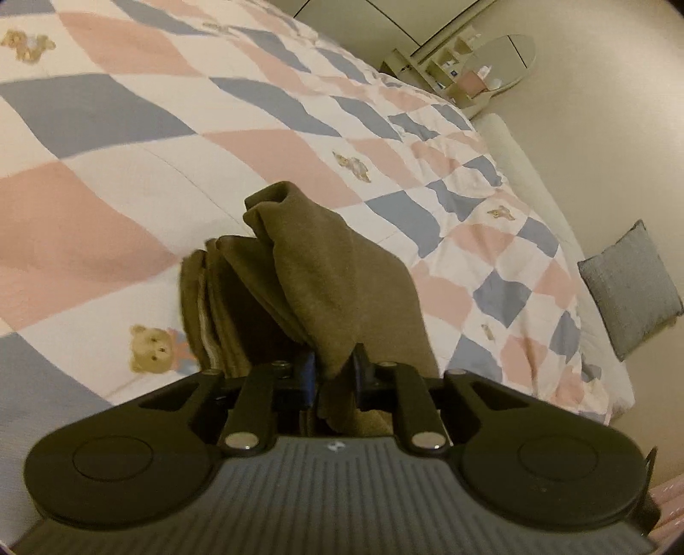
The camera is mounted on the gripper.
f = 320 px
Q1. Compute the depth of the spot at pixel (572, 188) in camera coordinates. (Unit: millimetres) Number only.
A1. 1090

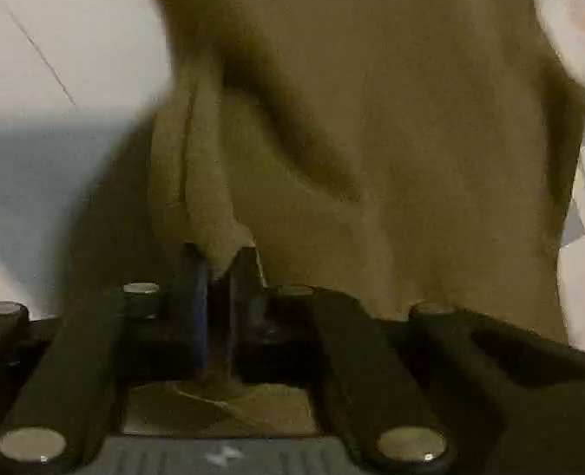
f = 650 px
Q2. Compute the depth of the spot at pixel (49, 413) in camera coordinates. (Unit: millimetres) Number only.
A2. 69

